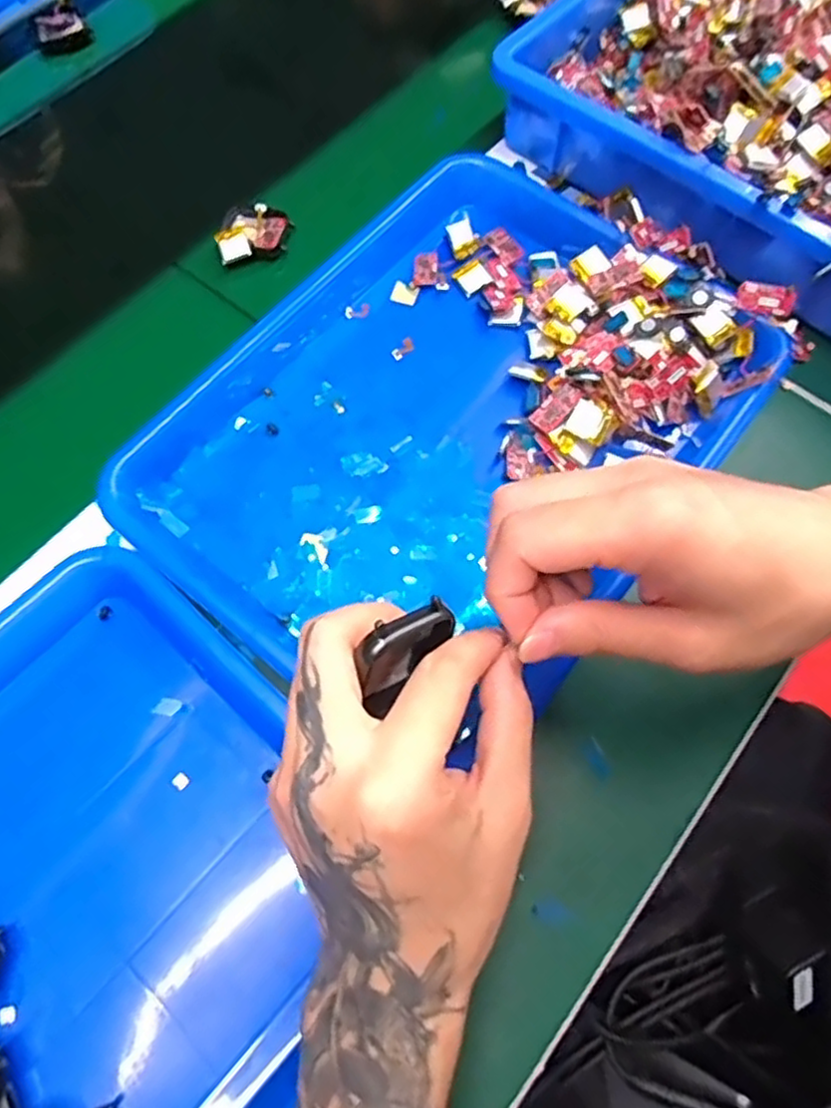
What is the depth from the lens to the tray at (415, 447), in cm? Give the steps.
Opposite edges: (204, 610), (621, 232)
Real size across the view ≈ 31.2 cm
Apparent size = √((621 − 204)² + (610 − 232)²) = 563 px
Focal length ≈ 680 px
Depth = focal length × real size / apparent size = 680 × 31.2 / 563 = 37.7 cm
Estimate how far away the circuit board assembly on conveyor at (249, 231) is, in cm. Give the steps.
Opposite edges: (215, 241), (293, 224)
Real size across the view ≈ 5.4 cm
Apparent size = √((293 − 215)² + (241 − 224)²) = 80 px
Depth = focal length × real size / apparent size = 680 × 5.4 / 80 = 45.9 cm
